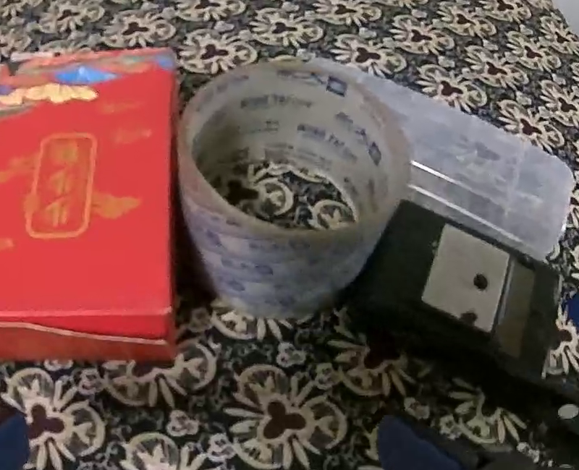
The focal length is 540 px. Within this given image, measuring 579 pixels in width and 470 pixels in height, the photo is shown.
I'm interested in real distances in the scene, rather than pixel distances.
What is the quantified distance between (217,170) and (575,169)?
0.210 metres

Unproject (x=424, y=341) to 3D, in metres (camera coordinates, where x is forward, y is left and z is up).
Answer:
(0.203, -0.053, -0.040)

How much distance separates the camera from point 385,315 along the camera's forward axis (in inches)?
8.01

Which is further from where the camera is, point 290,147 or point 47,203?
point 290,147

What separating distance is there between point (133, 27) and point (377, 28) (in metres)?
0.152

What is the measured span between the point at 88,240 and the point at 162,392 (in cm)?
6.4

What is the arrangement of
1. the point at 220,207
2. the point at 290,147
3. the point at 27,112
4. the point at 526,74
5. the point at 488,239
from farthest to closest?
the point at 526,74 > the point at 290,147 > the point at 488,239 > the point at 27,112 > the point at 220,207

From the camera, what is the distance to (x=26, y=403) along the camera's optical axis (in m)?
0.179

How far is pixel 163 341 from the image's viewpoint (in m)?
0.176

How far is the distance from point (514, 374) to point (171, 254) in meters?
0.132

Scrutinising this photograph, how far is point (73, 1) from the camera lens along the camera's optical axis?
0.313m

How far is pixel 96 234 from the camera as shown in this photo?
6.80 inches

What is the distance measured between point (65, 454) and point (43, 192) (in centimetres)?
9.6

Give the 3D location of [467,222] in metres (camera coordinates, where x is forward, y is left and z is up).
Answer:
(0.229, -0.078, 0.007)

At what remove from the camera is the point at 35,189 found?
0.179m

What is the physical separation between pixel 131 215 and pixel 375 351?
0.109 meters

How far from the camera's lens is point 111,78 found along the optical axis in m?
0.213

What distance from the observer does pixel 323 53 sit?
0.306 metres

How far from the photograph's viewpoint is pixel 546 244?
0.733ft

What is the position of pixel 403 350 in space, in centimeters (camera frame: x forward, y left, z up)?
(21.4, -4.7, -4.6)

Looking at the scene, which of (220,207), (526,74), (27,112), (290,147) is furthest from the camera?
(526,74)

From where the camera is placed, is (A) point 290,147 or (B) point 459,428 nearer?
(B) point 459,428

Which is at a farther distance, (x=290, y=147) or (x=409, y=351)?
(x=290, y=147)
